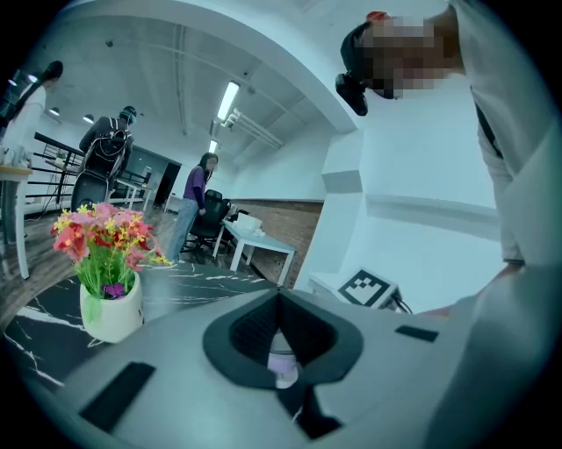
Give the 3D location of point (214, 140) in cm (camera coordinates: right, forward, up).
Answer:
(-201.5, 347.2, 260.8)

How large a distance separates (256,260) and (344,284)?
7.907ft

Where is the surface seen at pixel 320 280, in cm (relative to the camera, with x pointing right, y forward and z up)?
(21.1, 64.4, -29.3)

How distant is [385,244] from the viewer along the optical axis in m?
0.91

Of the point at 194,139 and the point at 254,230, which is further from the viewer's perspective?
the point at 194,139

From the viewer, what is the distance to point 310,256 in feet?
4.21

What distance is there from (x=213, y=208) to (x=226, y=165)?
404.7 centimetres

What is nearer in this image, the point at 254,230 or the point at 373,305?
the point at 373,305

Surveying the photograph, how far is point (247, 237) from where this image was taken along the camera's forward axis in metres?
1.44

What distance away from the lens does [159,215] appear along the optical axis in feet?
11.20

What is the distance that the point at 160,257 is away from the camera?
15.1 centimetres

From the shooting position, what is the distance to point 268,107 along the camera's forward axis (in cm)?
213.9

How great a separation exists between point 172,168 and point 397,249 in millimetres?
7123

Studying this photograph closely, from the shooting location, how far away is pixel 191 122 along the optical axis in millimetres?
3315

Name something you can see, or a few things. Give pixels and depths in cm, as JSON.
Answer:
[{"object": "standing person", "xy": [196, 203], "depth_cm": 142.9}]

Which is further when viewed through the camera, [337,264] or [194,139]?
[194,139]

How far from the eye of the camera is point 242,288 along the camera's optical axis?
1.377 ft

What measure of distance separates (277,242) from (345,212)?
105.0cm
